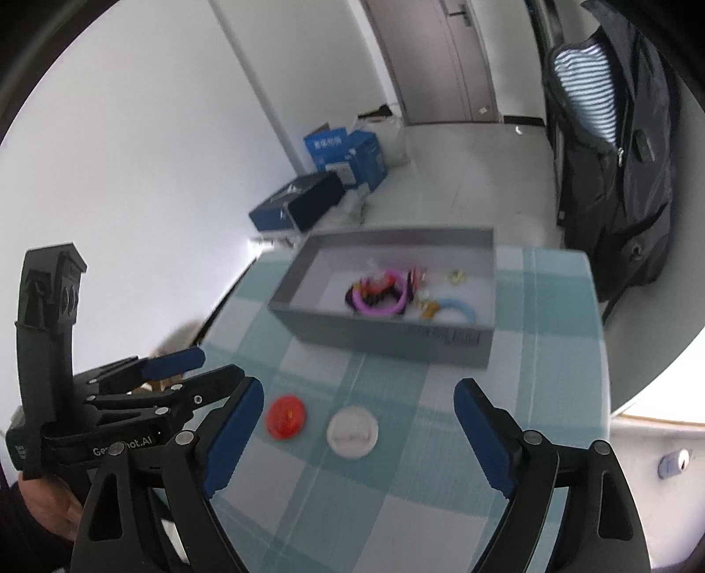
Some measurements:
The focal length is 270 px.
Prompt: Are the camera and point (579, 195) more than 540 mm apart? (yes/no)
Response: No.

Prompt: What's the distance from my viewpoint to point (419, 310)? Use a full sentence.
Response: From the viewpoint of this photo, point (419, 310) is 244 mm away.

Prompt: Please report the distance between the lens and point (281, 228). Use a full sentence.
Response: The distance from the camera to point (281, 228) comes out to 1014 mm.

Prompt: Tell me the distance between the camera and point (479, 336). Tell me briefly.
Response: Measured from the camera, point (479, 336) is 157 mm away.

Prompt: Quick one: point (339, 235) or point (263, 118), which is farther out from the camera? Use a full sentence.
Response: When point (263, 118) and point (339, 235) are compared by camera distance, the farther is point (263, 118).

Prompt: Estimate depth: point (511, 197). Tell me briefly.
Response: Point (511, 197) lies at roughly 986 mm from the camera.

